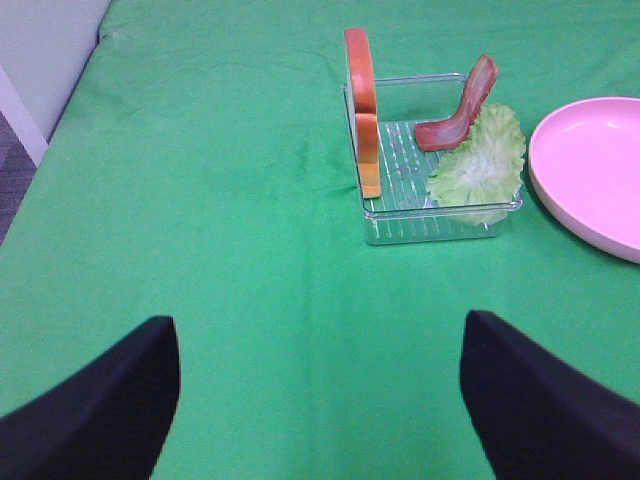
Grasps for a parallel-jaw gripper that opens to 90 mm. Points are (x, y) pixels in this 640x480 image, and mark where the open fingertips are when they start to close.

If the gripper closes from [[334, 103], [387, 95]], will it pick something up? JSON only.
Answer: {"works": true}

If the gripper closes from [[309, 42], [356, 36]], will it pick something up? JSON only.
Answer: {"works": false, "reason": "misses"}

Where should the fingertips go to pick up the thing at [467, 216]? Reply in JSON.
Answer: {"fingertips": [[431, 148], [535, 155]]}

